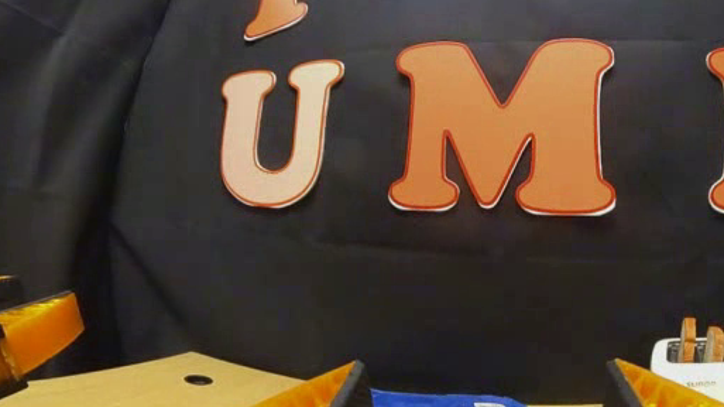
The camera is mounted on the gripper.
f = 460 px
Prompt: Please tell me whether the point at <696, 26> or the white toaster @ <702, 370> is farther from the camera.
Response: point at <696, 26>

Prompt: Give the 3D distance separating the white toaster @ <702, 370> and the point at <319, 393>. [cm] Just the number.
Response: 46.5

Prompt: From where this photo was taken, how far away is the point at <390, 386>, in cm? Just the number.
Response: 73.1

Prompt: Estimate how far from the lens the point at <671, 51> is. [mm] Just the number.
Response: 546

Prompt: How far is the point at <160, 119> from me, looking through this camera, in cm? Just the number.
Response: 106.5

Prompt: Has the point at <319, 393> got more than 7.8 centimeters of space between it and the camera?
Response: Yes

